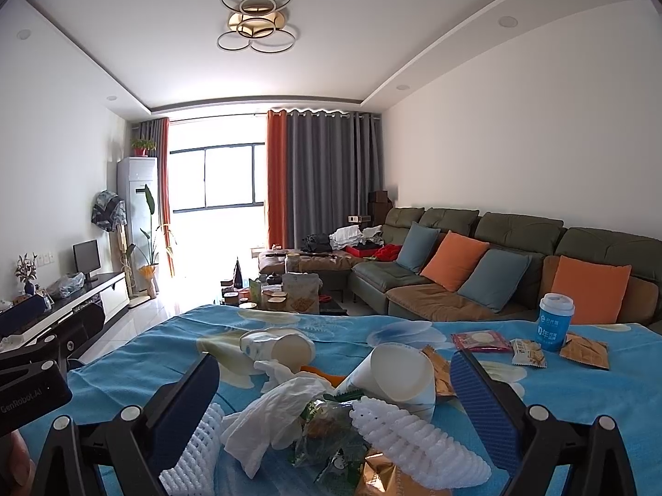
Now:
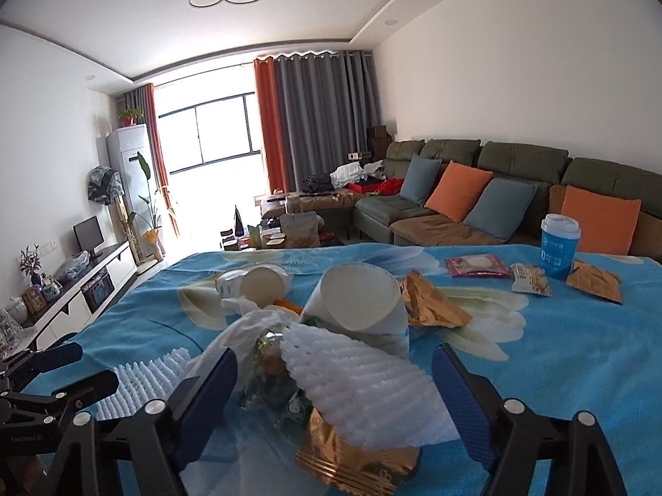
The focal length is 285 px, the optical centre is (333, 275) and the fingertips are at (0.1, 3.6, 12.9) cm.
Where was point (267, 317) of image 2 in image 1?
[311, 385]
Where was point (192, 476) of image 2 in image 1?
out of view
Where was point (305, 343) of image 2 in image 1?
[380, 414]
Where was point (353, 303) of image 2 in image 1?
[397, 379]
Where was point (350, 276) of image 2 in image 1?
[392, 355]
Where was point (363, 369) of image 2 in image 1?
[420, 433]
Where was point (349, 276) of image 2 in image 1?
[392, 355]
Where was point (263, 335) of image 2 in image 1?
[313, 402]
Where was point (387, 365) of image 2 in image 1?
[430, 429]
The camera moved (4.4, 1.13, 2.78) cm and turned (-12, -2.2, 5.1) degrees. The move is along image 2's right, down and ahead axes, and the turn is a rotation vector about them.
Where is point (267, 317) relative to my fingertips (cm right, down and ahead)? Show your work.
Same point in image 1: (311, 385)
Lens distortion: small
With the camera's turn undone = (311, 385) rotated by (12, 2.2, -5.1) degrees = (330, 322)
Shift in x = 330 − 267 = 63 px
Pixels from centre = 330 − 333 = -3 px
Depth = (focal length × move right − pixels from centre × move ahead) ÷ shift = (285 × 4.4 − (-3) × 2.78) ÷ 63 = (1254 − (-8.34)) ÷ 63 = 1262.34 ÷ 63 = 20.0 cm
Right of the camera = (x − centre x) × depth ÷ focal length = (267 − 333) × 20.0 ÷ 285 = -4.6 cm
Down from the camera = (y − centre y) × depth ÷ focal length = (317 − 275) × 20.0 ÷ 285 = 2.9 cm
From the fingertips = (right, down, depth) − fingertips = (-4.6, 2.9, 20.0) − (0.1, 3.6, 12.9) = (-4.7, -0.7, 7.1) cm
Between the fingers? no
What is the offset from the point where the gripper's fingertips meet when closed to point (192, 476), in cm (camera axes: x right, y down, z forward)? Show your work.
Same point in image 1: out of view, so can't triangulate
Depth by eye ≈ 12.7 cm
Right of the camera ≈ -8.7 cm
Down from the camera ≈ 12.5 cm
From the fingertips = (right, down, depth) − fingertips = (-8.7, 12.5, 12.7) − (0.1, 3.6, 12.9) = (-8.8, 8.9, -0.2) cm
Between the fingers? no
